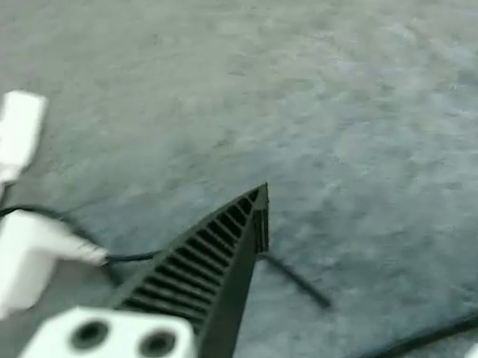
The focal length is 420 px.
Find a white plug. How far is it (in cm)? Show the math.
Pixel: (31, 241)
Opposite edges: (6, 215), (47, 284)
Apparent span = √((47 - 6)² + (284 - 215)²) = 80 px
Physical span ≈ 4.4 cm
Depth = focal length × physical span / apparent span = 420 × 4.4 / 80 = 23.1 cm
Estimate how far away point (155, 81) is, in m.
0.271
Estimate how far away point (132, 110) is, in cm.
26.7
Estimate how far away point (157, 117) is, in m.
0.260
